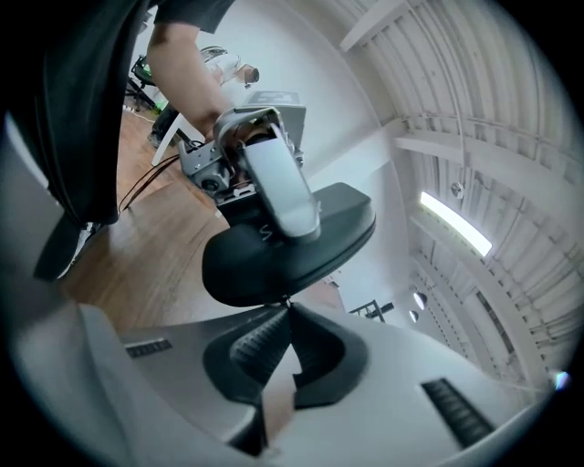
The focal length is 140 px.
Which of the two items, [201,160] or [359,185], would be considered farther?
[359,185]

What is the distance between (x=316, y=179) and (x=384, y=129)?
135.4cm

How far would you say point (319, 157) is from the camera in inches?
79.11

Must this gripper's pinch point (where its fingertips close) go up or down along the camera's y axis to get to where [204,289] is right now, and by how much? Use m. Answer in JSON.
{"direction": "down", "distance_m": 0.083}

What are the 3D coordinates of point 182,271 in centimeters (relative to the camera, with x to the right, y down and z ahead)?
(-24.2, 8.9, 25.6)

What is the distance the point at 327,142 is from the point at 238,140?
226.7 centimetres

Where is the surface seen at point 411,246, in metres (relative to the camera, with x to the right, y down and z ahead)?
(3.630, 0.460, 3.405)

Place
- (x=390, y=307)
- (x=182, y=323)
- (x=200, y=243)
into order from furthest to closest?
(x=390, y=307) → (x=200, y=243) → (x=182, y=323)

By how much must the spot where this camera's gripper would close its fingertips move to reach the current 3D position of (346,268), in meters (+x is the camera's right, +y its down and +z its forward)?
(1.512, 0.963, 3.462)

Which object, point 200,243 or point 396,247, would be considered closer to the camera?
point 200,243

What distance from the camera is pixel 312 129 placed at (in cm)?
177.5

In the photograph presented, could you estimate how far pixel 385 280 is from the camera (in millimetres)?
4213

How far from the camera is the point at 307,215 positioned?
0.351 feet

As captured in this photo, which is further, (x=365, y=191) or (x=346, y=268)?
(x=346, y=268)

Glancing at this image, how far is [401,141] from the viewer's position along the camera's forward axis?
1529mm

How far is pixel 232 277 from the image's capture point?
101 mm

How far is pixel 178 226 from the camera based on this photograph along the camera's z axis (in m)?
0.300

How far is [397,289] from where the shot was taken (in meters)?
4.756

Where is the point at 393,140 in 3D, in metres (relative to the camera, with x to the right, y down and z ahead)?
(1.627, -1.443, 1.659)

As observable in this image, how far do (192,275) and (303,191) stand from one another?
0.318 metres

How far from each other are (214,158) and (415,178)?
3.478 metres

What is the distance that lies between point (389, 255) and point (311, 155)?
3517mm

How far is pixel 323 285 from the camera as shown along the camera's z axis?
3.249 m

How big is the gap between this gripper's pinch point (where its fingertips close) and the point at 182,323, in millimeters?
250

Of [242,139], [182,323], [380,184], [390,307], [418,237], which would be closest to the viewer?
[242,139]

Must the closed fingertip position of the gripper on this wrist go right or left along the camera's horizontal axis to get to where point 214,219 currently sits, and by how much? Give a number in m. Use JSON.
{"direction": "left", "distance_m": 0.252}

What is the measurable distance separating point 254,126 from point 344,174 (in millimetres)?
2172
